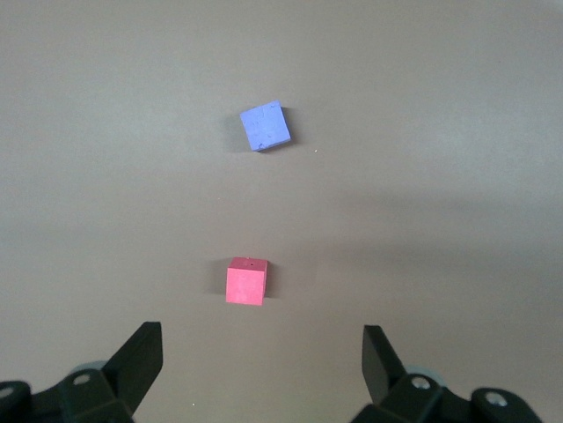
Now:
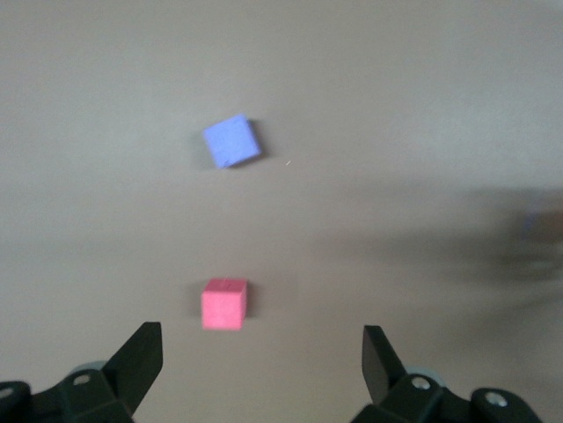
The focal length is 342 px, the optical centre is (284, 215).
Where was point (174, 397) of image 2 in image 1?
[190, 369]
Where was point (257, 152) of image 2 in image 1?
[289, 138]
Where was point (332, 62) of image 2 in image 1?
[365, 57]
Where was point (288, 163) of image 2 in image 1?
[316, 151]
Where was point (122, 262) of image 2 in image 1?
[151, 236]
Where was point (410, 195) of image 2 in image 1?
[429, 188]
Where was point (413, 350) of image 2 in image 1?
[421, 337]
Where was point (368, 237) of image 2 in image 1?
[386, 226]
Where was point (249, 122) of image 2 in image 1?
[283, 109]
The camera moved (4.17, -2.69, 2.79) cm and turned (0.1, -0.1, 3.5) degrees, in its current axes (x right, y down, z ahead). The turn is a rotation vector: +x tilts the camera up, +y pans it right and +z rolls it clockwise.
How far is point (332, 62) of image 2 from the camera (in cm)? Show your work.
Same point in image 1: (365, 57)
Lens distortion: small
With the camera's turn undone = (365, 57) rotated by (-0.1, 0.1, -3.5) degrees = (356, 53)
Disparity in x = 356 − 332 = 24 px
Pixels from centre = 356 − 284 = 72 px
Depth = (focal length × move right − pixels from centre × move ahead) ÷ disparity = (342 × 4.17 − 72 × 2.79) ÷ 24 = (1426.14 − 200.88) ÷ 24 = 1225.26 ÷ 24 = 51.1 cm
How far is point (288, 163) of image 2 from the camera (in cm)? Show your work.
Same point in image 1: (316, 151)
Lens distortion: small
With the camera's turn undone = (316, 151) rotated by (-0.1, 0.1, -3.5) degrees = (313, 150)
Disparity in x = 313 − 288 = 25 px
Pixels from centre = 313 − 284 = 29 px
Depth = (focal length × move right − pixels from centre × move ahead) ÷ disparity = (342 × 4.17 − 29 × 2.79) ÷ 25 = (1426.14 − 80.91) ÷ 25 = 1345.23 ÷ 25 = 53.8 cm
